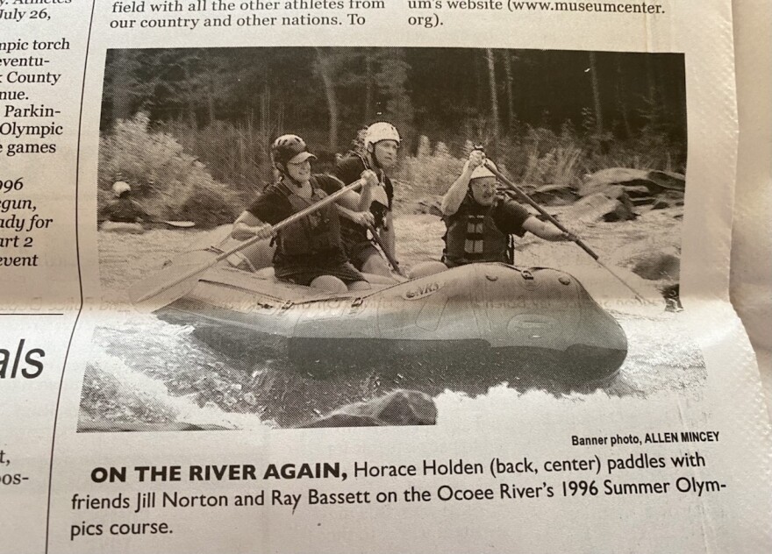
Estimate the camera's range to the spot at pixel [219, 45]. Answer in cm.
20.4 cm.
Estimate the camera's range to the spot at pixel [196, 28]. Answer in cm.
20.5 cm.
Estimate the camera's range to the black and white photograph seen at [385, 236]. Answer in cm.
20.5 cm.
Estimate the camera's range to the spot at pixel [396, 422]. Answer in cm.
19.5 cm.
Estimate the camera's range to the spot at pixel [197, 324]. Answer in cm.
20.2 cm.
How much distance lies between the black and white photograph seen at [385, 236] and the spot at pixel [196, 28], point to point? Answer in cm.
6.1 cm.
